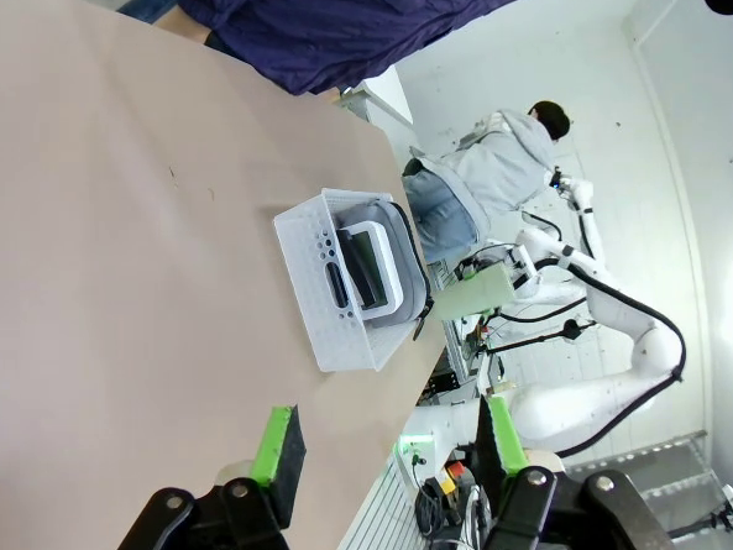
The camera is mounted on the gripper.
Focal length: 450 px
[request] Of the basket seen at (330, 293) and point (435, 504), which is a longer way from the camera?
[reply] point (435, 504)
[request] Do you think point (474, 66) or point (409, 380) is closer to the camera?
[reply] point (409, 380)
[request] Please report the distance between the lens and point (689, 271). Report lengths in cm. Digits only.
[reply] 263
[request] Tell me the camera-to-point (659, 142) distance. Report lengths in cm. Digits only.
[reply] 258
